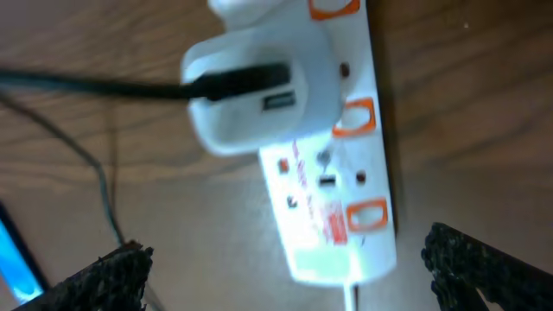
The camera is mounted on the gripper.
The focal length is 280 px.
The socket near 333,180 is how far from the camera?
Relative to the camera, the socket near 333,180 sits at a depth of 14.7 centimeters.
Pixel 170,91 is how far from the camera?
Relative to the camera, pixel 170,91 sits at a depth of 7.2 centimeters.
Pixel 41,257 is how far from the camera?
Relative to the camera, pixel 41,257 sits at a depth of 32.5 centimeters.
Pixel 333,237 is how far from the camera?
Relative to the camera, pixel 333,237 sits at a depth of 15.9 centimeters.
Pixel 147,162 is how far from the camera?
Relative to the camera, pixel 147,162 sits at a depth of 22.0 centimeters.
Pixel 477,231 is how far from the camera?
Relative to the camera, pixel 477,231 sits at a depth of 15.9 centimeters.
